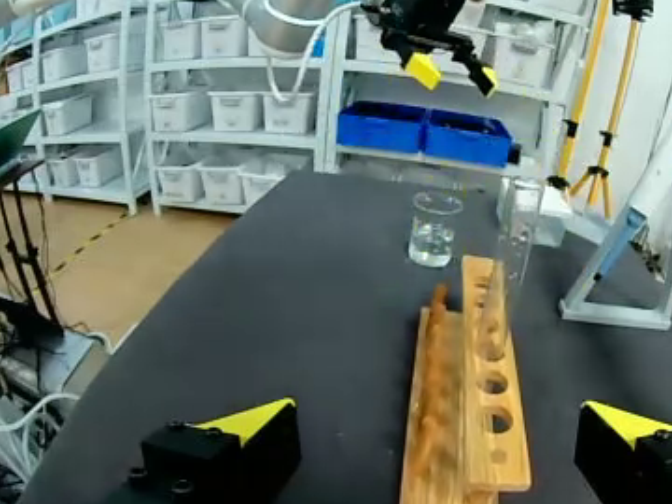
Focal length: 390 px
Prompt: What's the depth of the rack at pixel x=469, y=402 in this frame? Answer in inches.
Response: Its depth is about 8.4 inches.

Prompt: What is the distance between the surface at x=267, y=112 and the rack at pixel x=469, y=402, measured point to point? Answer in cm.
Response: About 206.1 centimetres.

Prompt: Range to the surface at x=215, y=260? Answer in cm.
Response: About 52.1 centimetres.

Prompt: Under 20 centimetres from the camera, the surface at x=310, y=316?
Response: No

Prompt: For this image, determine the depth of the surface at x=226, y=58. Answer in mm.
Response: Roughly 1869 millimetres from the viewpoint.

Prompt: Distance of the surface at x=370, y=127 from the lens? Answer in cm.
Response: Around 185.1 centimetres.

